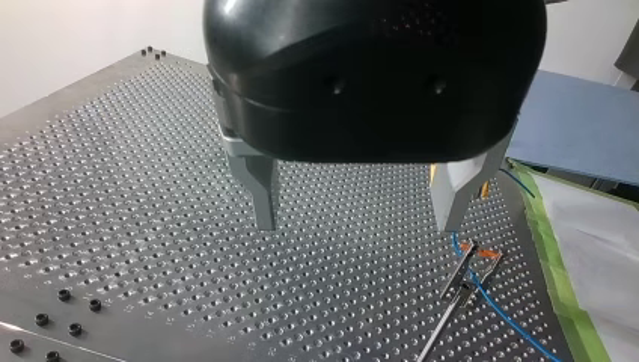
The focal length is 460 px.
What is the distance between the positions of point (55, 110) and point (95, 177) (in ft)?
0.599

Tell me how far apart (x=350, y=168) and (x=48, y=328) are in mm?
499

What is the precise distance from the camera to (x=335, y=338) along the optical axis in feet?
1.524

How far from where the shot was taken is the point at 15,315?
39.3 cm

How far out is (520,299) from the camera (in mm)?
597

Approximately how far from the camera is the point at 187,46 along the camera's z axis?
1.454 meters

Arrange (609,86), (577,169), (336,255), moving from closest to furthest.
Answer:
(336,255) < (577,169) < (609,86)

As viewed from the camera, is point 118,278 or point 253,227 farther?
point 253,227

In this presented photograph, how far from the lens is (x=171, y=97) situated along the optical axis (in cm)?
82.1

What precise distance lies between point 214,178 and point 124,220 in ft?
0.491

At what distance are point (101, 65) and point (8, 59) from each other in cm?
34.4

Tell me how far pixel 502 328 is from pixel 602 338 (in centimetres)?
14.3

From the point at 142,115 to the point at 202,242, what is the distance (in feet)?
1.033

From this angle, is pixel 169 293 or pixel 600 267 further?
pixel 600 267

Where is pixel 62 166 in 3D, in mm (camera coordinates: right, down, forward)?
(-329, -36, 577)

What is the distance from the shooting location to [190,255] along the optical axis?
50.8 cm

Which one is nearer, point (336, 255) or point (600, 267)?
point (336, 255)

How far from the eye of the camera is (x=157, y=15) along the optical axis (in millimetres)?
1415

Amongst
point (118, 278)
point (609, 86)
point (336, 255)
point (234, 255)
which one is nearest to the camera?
point (118, 278)

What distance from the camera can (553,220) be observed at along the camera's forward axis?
2.658 feet

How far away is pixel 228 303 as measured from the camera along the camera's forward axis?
1.528 feet

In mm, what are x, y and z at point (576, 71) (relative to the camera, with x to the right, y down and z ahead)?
(826, -406, 1508)

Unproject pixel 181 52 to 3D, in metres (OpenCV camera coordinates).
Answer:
(-0.456, -0.457, 1.465)
